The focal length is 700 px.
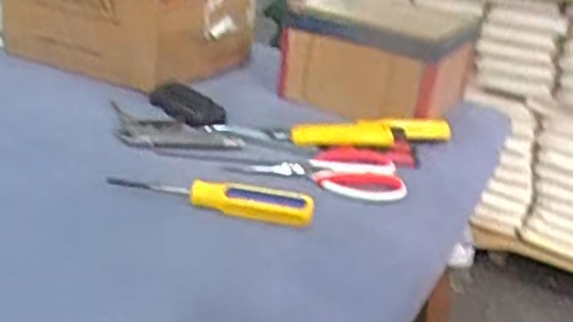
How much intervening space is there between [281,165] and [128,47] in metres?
0.321

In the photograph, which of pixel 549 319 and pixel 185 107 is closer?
pixel 185 107

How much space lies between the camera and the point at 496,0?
1.648m

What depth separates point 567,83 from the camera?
169.9 cm

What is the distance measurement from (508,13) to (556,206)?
1.772ft

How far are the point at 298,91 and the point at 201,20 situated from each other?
152 millimetres

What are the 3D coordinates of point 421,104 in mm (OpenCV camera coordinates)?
(167, -71, 876)

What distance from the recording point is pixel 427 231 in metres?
0.670

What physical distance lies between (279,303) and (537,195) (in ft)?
4.842

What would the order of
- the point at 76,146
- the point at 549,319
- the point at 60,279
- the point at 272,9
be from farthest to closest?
the point at 272,9 → the point at 549,319 → the point at 76,146 → the point at 60,279

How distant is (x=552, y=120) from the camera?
173.8 cm

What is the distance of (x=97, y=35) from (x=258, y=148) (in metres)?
0.300

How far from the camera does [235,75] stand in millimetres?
931

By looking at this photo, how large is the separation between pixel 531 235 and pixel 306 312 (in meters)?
1.519

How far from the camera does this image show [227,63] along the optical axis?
99.3cm

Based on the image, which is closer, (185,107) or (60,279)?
(60,279)

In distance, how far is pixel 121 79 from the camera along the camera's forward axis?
0.995 m

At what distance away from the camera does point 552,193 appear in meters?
1.828

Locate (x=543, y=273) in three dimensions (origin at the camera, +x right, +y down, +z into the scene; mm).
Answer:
(696, 306, 1923)

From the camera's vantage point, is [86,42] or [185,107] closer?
[185,107]

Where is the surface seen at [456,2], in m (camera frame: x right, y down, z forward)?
(0.404, -0.377, 1.675)

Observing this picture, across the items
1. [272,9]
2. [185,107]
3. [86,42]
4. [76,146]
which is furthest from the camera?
[272,9]

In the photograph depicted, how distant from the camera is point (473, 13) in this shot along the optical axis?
168.9 cm
